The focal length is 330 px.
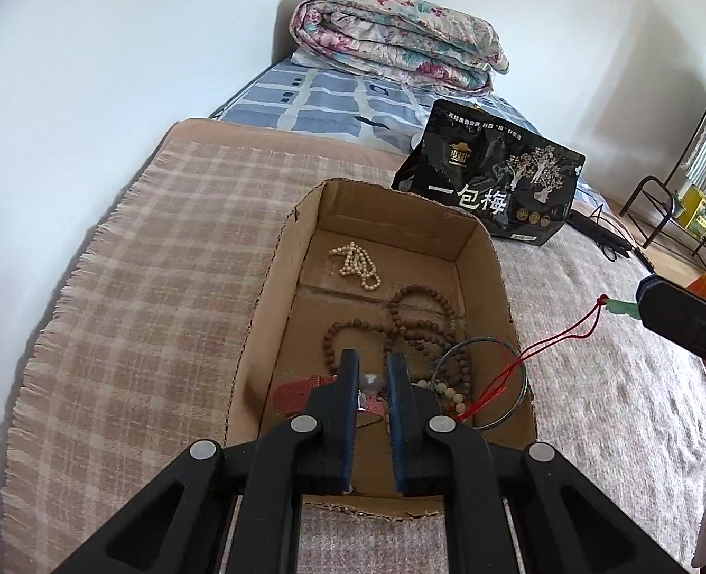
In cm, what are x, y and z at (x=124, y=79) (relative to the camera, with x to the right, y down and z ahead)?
(-26.3, -23.0, 24.3)

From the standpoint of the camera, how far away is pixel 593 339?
1.035ft

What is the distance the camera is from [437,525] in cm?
17.3

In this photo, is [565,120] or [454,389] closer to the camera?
[454,389]

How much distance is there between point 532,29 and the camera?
1015mm

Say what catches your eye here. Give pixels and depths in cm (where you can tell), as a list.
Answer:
- cream bead string [356, 265]
- plaid blanket [147, 261]: 25.9 cm
- black snack bag [491, 177]: 34.2 cm
- folded floral quilt [395, 36]: 80.4 cm
- thin metal bangle [519, 362]
- red strap [297, 391]

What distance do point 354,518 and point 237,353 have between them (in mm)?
142

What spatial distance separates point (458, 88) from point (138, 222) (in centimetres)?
107.5

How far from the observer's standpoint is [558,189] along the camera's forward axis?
0.35 metres

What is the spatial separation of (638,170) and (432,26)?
6.177ft

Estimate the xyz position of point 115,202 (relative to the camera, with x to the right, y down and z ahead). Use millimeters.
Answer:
(-289, -99, 309)

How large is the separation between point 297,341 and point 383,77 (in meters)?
0.99

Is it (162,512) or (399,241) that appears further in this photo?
(399,241)

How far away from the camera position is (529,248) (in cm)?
40.8

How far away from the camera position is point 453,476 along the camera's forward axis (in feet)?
0.20

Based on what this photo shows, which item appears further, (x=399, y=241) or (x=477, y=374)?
(x=399, y=241)

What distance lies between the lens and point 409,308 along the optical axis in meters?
0.28

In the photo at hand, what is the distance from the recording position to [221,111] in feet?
1.83
